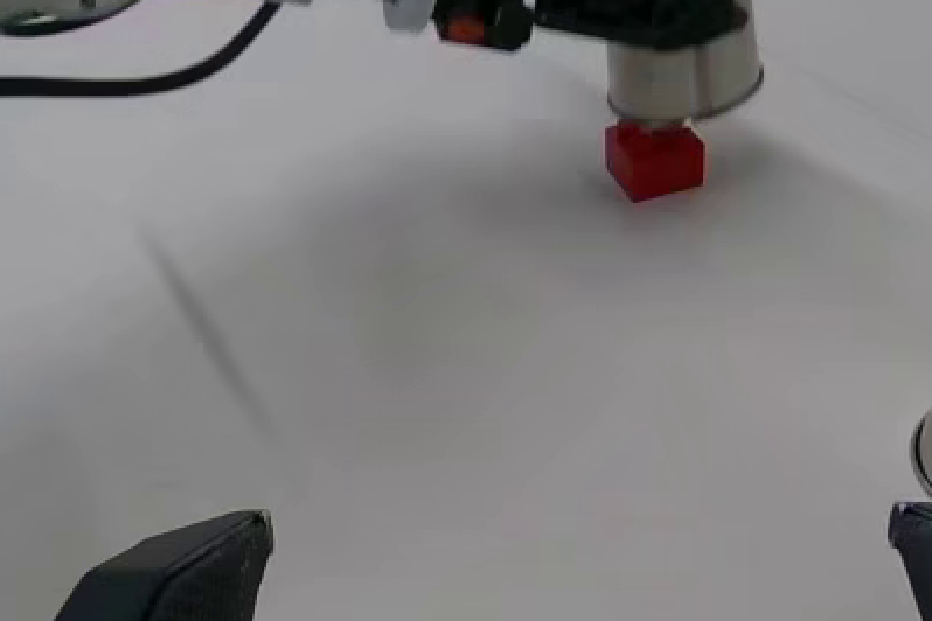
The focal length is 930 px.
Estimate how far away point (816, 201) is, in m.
0.356
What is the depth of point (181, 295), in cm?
36.4
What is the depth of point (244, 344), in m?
0.339
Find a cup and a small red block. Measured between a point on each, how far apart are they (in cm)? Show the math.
Cup: pixel (690, 78), depth ≈ 34.4 cm
Small red block: pixel (655, 157), depth ≈ 36.0 cm
Gap across the image ≈ 2.7 cm
Depth gap = 36.0 - 34.4 = 1.6 cm
Straight-line distance = √(gap across the image² + depth gap²) = √(2.7² + 1.6²) = 3.1 cm
